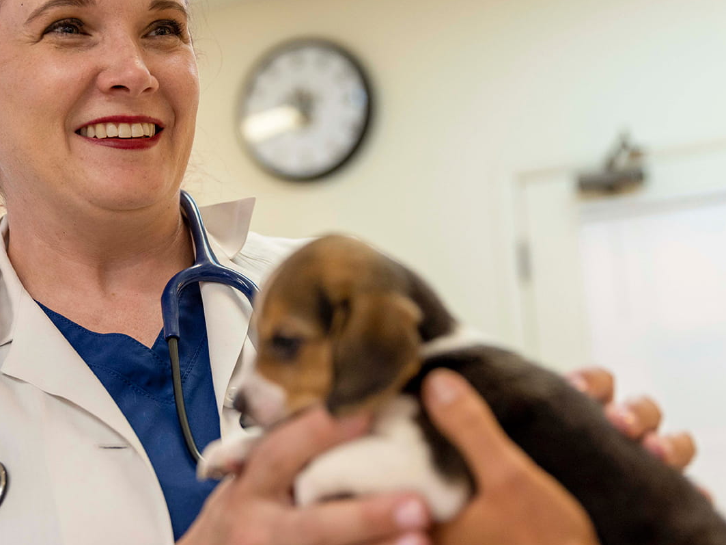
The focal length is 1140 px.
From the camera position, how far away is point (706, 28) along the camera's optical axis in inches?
167

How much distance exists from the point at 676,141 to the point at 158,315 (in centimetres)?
310

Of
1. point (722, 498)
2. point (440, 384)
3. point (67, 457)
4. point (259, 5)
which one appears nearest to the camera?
point (440, 384)

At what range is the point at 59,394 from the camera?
52.4 inches

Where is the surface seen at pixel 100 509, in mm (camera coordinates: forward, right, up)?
(1252, -291, -263)

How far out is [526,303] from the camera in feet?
14.3

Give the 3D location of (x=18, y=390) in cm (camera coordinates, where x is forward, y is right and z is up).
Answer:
(135, -42, -14)

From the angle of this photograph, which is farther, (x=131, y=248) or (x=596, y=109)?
(x=596, y=109)

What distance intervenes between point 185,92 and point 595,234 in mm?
3072

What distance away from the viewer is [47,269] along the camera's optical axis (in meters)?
1.52

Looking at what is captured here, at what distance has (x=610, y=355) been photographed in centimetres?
419

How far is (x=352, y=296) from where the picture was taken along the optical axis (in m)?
0.90

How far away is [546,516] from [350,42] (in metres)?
4.08

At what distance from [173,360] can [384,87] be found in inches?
137

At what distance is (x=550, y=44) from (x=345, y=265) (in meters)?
3.69

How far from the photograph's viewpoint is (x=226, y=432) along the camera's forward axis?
1340 millimetres

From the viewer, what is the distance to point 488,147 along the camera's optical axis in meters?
4.50

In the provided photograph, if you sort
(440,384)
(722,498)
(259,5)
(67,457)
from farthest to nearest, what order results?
(259,5)
(722,498)
(67,457)
(440,384)

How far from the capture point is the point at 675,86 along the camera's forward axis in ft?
14.0

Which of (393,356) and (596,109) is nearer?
(393,356)

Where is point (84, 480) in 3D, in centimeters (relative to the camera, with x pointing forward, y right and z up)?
(127, -31, -23)

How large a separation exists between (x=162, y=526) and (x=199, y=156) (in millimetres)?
1020

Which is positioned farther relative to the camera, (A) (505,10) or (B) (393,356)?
(A) (505,10)
